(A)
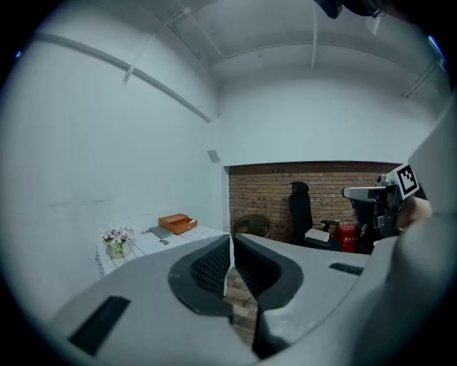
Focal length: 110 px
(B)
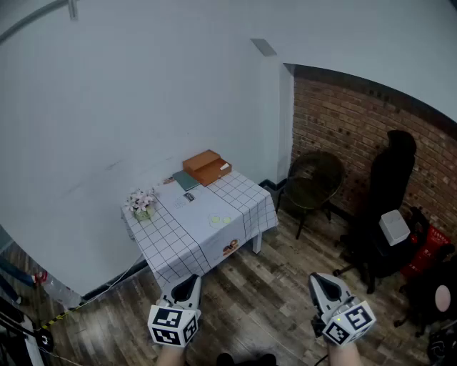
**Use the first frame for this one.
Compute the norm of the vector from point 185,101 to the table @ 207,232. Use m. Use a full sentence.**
The actual distance between point 185,101 and the table @ 207,232 is close to 1.47 meters.

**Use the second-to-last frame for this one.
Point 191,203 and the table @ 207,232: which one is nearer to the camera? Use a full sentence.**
Of the two, point 191,203 and the table @ 207,232, the one nearest the camera is the table @ 207,232.

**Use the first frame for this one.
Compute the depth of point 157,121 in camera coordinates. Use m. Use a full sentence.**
Seen from the camera, point 157,121 lies at a depth of 0.85 meters.

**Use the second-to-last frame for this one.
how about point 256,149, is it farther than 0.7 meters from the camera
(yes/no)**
Yes.

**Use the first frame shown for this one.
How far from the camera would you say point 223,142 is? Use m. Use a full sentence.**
In camera coordinates, point 223,142 has a depth of 1.68 meters.

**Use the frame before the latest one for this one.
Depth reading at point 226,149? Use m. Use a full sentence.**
The camera's distance to point 226,149 comes out to 1.66 meters.

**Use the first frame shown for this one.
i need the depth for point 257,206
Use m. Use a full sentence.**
The range from the camera to point 257,206 is 1.62 meters.

